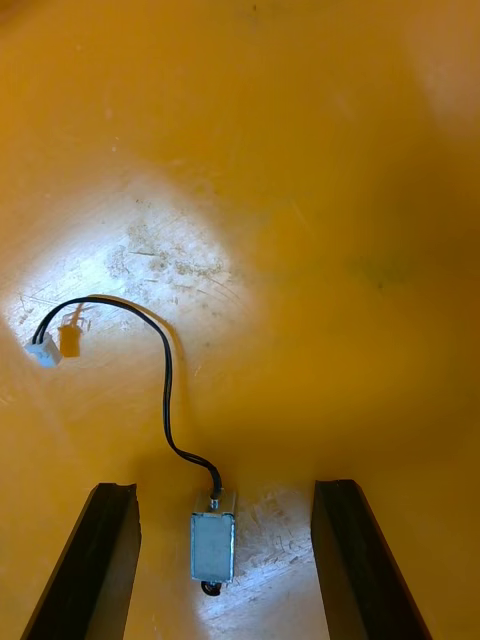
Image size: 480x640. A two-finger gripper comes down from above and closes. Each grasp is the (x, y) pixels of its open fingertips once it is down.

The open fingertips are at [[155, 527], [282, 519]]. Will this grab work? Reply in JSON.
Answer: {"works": true}

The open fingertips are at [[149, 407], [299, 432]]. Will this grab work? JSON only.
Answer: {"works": false, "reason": "misses"}

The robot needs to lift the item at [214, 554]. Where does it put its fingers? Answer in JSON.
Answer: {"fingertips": [[158, 520], [279, 527]]}

